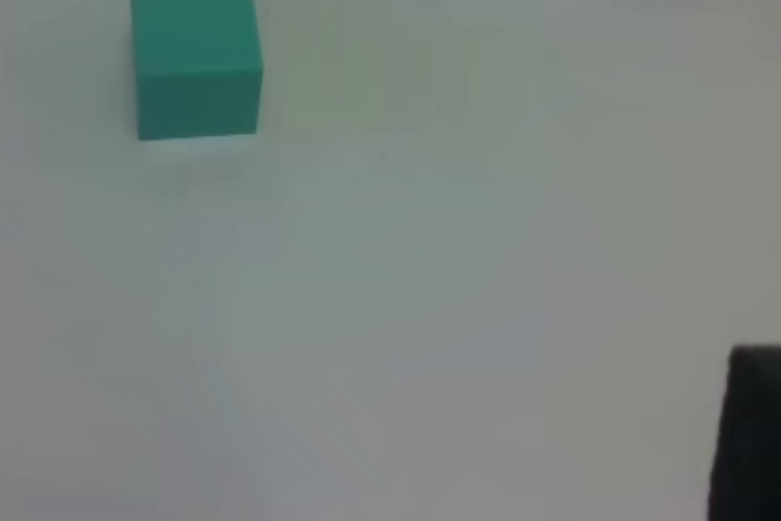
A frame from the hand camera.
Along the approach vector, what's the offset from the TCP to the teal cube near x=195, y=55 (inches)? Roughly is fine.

About 10 inches.

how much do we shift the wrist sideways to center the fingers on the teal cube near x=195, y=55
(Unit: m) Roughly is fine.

For the teal cube near x=195, y=55: 0.03 meters left.

